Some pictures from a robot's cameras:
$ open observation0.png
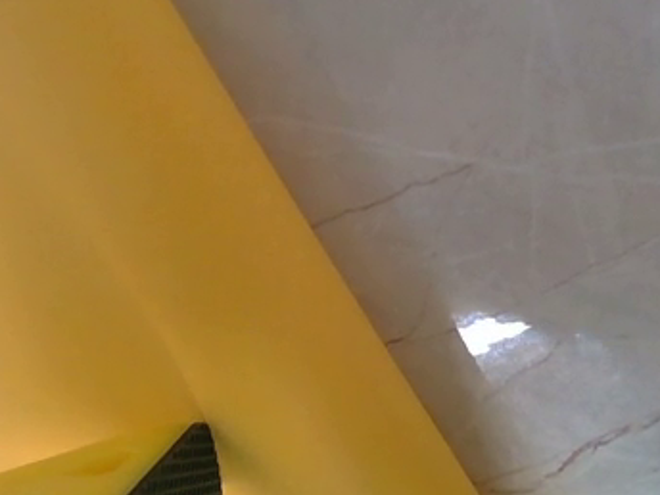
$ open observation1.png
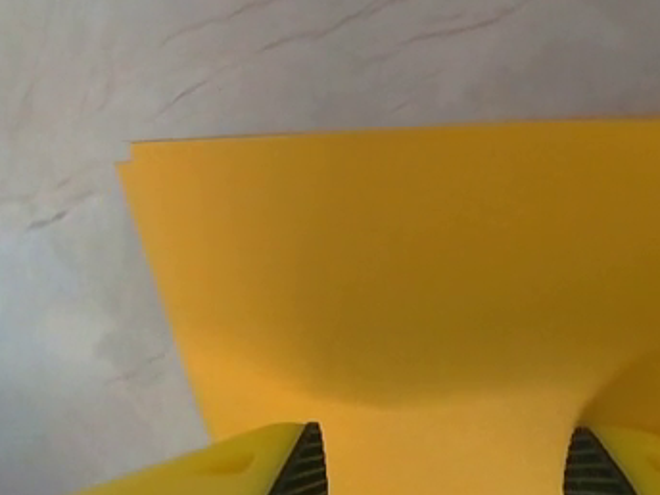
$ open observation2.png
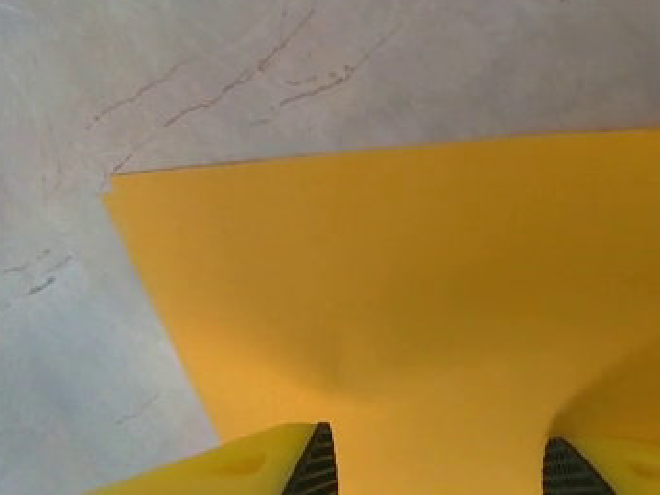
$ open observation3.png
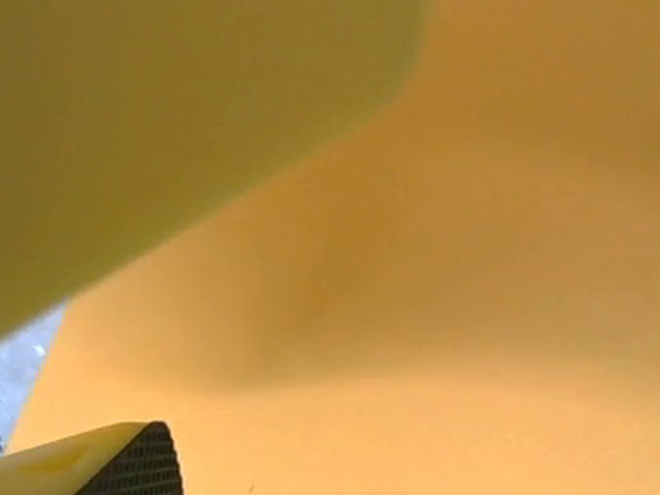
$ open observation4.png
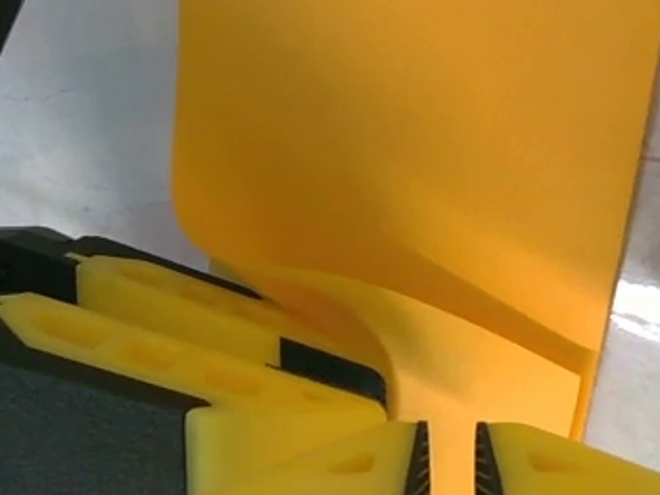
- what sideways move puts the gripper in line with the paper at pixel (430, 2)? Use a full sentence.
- The off-center distance of the paper at pixel (430, 2) from the gripper centerline is 0.3 centimetres left.
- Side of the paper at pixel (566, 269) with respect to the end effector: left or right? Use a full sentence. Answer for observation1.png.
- Relative to the gripper, the paper at pixel (566, 269) is on the right.
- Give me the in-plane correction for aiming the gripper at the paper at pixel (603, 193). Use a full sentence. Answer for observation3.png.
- For a straight-on approach to the paper at pixel (603, 193), shift the end effector 1.8 centimetres right and 3.0 centimetres up.
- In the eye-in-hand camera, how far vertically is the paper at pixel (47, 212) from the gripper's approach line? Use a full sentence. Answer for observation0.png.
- The up/down move of the end effector in its own frame that lines it up with the paper at pixel (47, 212) is 3.2 centimetres up.
